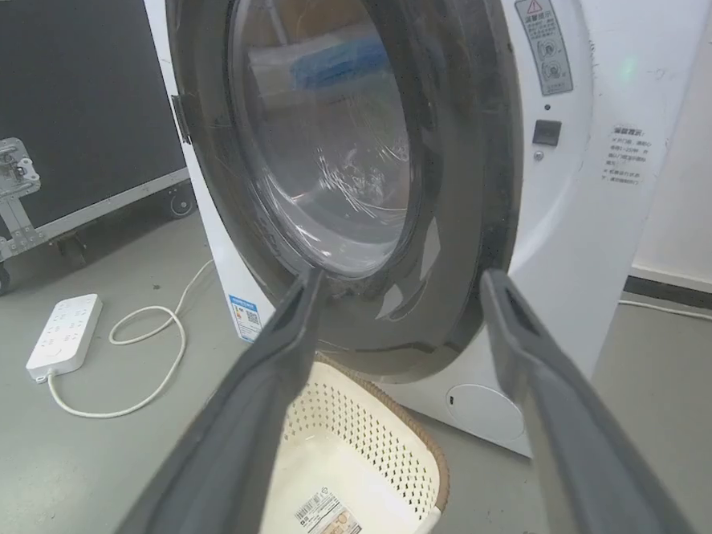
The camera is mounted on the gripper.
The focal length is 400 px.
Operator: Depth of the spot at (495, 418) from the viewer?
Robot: Around 53.8cm.
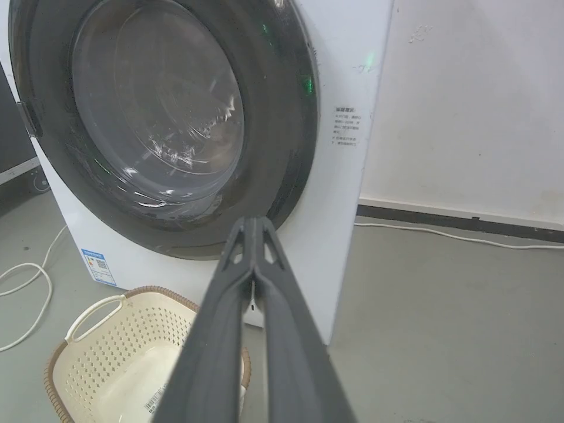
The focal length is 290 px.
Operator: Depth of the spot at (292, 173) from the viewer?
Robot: Around 34.1cm.
